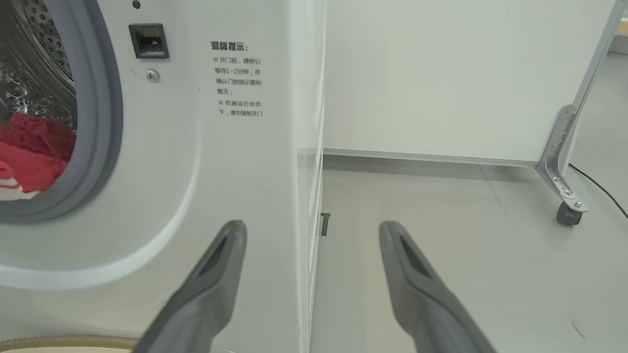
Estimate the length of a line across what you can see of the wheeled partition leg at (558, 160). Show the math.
Real size ~ 23.4 cm
Edge pixels: (554, 124), (566, 225)
Apparent size = sqrt((566 - 554)**2 + (225 - 124)**2) = 102 px
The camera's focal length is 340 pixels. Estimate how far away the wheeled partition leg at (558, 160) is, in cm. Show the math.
Distance from the camera = focal length * real size / apparent size = 340 * 23.4 / 102 = 78.0 cm
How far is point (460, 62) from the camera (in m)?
0.717
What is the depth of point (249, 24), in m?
0.181
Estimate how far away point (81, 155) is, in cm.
25.7
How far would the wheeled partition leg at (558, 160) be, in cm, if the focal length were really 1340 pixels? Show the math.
Distance from the camera = focal length * real size / apparent size = 1340 * 23.4 / 102 = 307.4 cm
